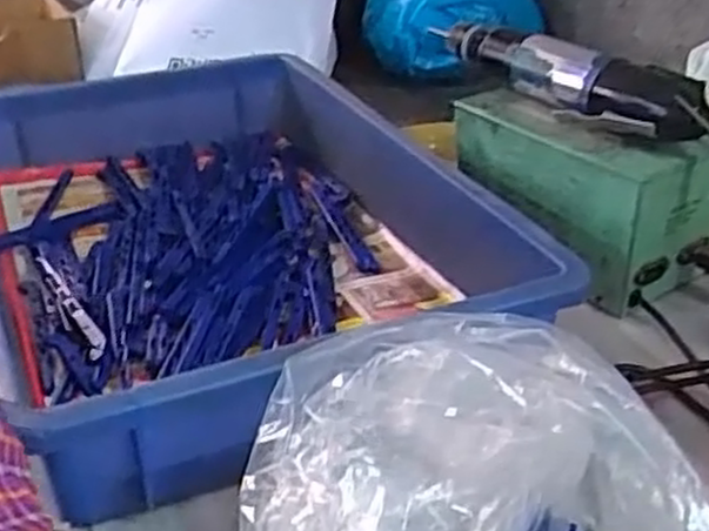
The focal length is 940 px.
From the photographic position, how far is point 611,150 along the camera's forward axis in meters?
0.573

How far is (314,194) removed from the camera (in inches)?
28.02

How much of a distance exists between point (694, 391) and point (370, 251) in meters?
0.230

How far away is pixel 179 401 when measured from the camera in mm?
396

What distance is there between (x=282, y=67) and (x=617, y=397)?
0.532m

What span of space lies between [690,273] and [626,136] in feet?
0.335

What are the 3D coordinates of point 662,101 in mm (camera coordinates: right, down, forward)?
(180, -96, 553)

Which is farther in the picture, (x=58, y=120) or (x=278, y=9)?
(x=278, y=9)

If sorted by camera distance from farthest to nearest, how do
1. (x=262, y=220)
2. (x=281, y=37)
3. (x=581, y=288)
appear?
(x=281, y=37) → (x=262, y=220) → (x=581, y=288)

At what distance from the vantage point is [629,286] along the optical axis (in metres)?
0.569

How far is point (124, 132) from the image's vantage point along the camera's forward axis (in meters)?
0.760

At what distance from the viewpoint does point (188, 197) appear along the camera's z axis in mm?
680

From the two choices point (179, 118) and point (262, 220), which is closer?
point (262, 220)

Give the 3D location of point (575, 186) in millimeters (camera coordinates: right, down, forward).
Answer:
(133, -48, 570)

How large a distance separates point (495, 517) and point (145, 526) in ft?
0.551

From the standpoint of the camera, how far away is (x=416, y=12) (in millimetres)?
917

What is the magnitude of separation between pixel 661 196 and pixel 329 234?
0.224m

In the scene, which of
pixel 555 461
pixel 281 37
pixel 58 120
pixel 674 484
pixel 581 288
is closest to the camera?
pixel 674 484

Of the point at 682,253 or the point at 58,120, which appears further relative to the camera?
the point at 58,120

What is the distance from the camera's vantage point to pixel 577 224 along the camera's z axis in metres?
0.577

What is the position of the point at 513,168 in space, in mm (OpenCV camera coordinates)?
(104, -63, 616)

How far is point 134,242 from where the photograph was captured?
0.637 metres

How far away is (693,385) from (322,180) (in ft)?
1.066
